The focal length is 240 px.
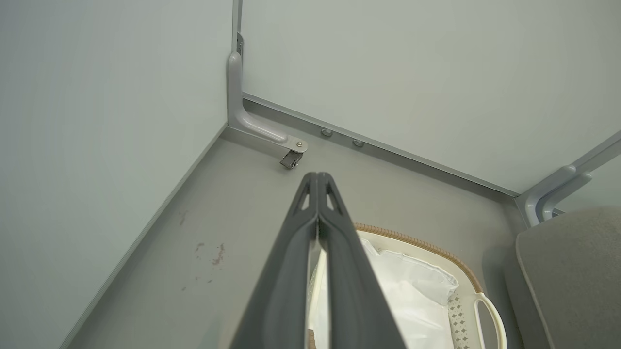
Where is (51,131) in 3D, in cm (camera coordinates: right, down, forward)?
(-21.2, -2.9, 18.2)

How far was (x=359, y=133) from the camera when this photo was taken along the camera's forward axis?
2.259ft

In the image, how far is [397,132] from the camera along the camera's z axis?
0.659 m

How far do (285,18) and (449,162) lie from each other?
0.589 meters

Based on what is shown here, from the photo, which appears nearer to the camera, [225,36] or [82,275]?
[82,275]

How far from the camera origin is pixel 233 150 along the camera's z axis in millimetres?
629

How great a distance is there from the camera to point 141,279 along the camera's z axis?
399 mm

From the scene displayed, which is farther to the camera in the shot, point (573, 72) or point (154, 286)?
point (573, 72)

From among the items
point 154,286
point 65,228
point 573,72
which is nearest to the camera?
point 65,228

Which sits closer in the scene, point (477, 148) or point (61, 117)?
point (61, 117)

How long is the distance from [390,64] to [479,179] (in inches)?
18.56

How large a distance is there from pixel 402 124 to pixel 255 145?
402mm

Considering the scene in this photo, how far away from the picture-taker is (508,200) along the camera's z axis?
2.668 ft

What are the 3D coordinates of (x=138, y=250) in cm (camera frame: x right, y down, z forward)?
(-31.9, 15.5, 42.6)

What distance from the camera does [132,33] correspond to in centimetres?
22.6

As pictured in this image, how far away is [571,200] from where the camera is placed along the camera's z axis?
71.2 centimetres

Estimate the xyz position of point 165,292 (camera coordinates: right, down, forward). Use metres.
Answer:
(-0.251, 0.217, 0.397)

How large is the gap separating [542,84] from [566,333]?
494 millimetres

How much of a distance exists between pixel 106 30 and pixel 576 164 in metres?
1.011

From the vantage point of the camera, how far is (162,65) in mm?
285

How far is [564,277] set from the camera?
16.29 inches

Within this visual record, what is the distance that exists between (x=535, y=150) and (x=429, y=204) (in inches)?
12.07

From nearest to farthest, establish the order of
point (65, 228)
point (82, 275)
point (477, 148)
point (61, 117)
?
point (61, 117) < point (65, 228) < point (82, 275) < point (477, 148)
